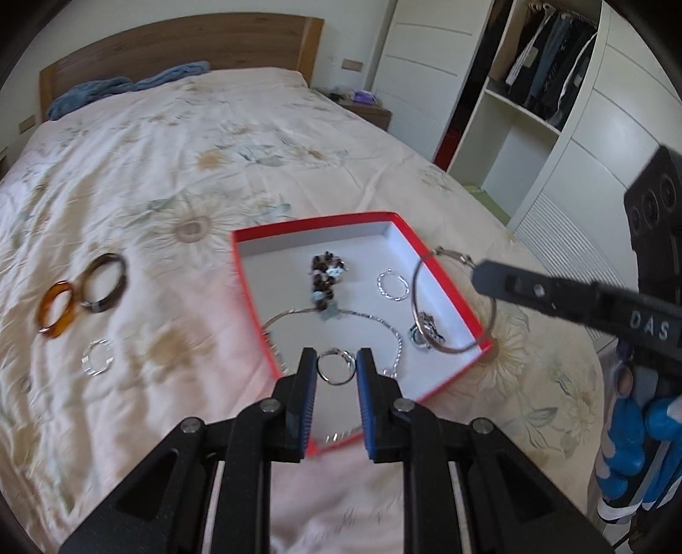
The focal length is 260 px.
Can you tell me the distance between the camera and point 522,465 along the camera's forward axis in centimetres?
4.4

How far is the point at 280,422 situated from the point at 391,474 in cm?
15.0

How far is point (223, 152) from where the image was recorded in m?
0.421

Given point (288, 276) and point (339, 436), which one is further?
point (288, 276)

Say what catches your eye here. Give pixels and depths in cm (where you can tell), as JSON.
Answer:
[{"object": "amber bangle", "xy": [56, 315]}, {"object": "dark bangle", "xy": [105, 282]}, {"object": "shallow red box", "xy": [452, 294], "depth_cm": 27.3}, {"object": "small silver ring", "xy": [98, 357]}, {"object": "wooden headboard", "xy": [179, 43]}, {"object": "cream quilt", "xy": [162, 264], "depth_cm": 23.7}]

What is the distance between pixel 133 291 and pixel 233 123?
0.548 meters

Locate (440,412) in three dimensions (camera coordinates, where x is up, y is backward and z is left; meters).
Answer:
(-0.115, -0.208, -0.095)

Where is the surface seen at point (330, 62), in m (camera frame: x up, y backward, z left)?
(1.586, -1.337, 0.052)

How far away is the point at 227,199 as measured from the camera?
1.061 ft

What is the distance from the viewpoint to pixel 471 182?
1539 mm

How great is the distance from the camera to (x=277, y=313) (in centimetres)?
23.9

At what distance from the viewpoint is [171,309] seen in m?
0.213

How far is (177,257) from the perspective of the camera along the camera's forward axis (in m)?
0.249

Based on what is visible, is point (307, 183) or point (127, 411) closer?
point (127, 411)

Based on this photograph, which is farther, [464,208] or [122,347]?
[464,208]

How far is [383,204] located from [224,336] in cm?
29.0

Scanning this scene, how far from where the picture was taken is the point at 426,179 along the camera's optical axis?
0.472 meters

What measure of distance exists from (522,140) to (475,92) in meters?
0.500
